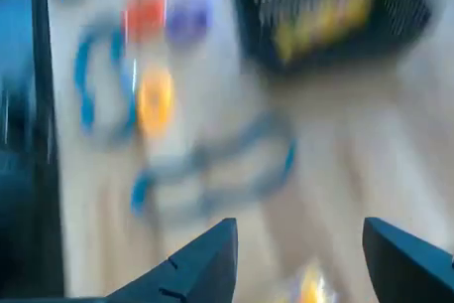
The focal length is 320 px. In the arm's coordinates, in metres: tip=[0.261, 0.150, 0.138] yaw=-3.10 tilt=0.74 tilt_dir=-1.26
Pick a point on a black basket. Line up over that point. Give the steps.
Black basket: at (398, 19)
Spot straight below the gripper: (334, 262)
Gap right in the image: about 0.070 m
Gap up in the image: about 0.209 m
Image right, in the arm's axes = (cos(yaw), sin(yaw)) = (cos(-3.10), sin(-3.10)) = (-0.999, -0.042)
Image up, in the arm's axes = (-sin(yaw), cos(yaw)) = (0.042, -0.999)
Move = gap right * image right + gap up * image up = 0.070 * (-0.999, -0.042) + 0.209 * (0.042, -0.999) = (-0.061, -0.212) m
New position = tip + move = (0.261, 0.150) + (-0.061, -0.212) = (0.200, -0.062) m
Length of the move = sqrt((-0.061)^2 + (-0.212)^2) = 0.221 m
Lined up to begin with (within 0.02 m)? 0.221 >= 0.02, so no
